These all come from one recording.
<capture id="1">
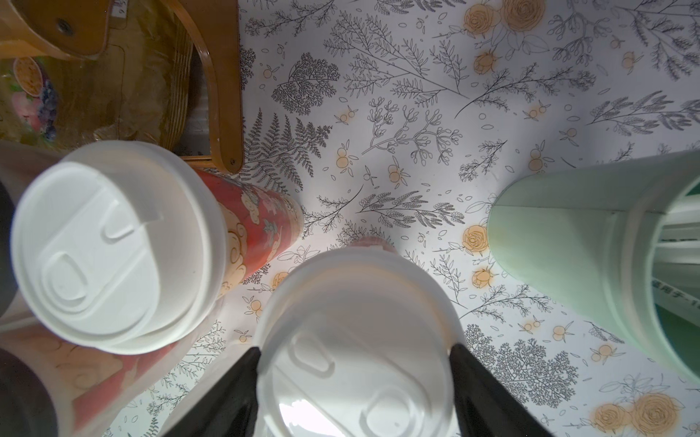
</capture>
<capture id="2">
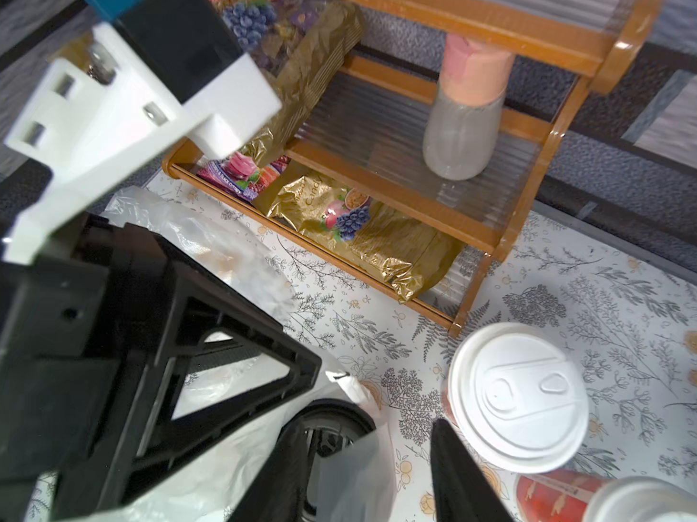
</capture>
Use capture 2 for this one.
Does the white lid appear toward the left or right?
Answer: right
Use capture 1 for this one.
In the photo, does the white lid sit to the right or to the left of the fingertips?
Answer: left
